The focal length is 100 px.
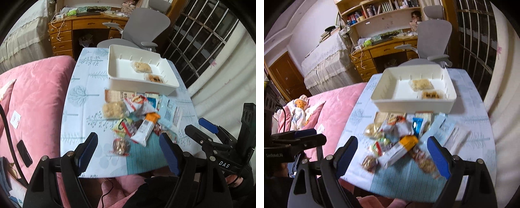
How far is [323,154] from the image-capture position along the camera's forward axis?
51.4 centimetres

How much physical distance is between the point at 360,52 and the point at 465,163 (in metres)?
1.51

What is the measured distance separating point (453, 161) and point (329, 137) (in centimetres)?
74.6

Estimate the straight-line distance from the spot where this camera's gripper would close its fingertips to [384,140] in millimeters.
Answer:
206

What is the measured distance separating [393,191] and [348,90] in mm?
907

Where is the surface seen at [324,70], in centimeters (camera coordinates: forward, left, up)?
(133.2, 121.8, 70.3)

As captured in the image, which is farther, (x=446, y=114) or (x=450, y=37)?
(x=450, y=37)

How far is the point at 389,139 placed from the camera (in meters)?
0.33

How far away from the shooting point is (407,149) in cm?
26.1

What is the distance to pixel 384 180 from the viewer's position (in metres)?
0.25

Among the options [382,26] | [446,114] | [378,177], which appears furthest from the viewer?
[382,26]

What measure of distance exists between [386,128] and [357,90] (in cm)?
65.8

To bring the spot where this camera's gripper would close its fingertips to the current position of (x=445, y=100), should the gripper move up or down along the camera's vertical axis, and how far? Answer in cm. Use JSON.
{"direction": "up", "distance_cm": 6.8}

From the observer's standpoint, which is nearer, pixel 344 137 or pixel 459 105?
pixel 459 105

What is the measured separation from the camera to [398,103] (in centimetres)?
34.3

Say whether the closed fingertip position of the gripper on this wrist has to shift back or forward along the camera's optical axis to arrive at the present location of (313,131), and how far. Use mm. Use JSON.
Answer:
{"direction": "forward", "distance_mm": 34}

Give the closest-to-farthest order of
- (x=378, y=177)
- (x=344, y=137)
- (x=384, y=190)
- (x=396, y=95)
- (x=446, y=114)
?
1. (x=384, y=190)
2. (x=378, y=177)
3. (x=446, y=114)
4. (x=344, y=137)
5. (x=396, y=95)

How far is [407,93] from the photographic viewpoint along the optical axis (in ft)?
1.51

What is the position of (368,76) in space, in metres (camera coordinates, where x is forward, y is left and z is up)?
(1.521, 0.396, 0.551)

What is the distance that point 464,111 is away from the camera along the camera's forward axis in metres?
0.32

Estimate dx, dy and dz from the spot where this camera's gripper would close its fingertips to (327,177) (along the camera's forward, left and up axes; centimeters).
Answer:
(-8.5, 4.6, -1.0)

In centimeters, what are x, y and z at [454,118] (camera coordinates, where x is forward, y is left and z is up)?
(31.7, -23.2, -3.4)

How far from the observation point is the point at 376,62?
136.0 centimetres

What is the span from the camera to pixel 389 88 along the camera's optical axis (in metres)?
0.52

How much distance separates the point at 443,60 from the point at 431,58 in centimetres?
13.2

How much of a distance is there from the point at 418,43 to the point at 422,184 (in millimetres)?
1240

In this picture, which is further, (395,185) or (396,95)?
(396,95)
